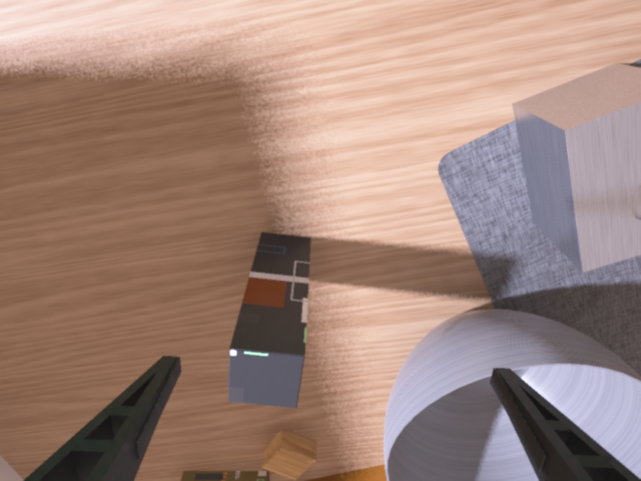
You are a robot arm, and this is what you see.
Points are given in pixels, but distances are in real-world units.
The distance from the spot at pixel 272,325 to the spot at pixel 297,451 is 0.297 metres.
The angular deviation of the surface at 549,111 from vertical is 0°.
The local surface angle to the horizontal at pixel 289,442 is 90°.
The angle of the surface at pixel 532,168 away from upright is 0°.
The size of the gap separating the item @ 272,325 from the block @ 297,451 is 0.221 metres.
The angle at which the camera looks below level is 60°.
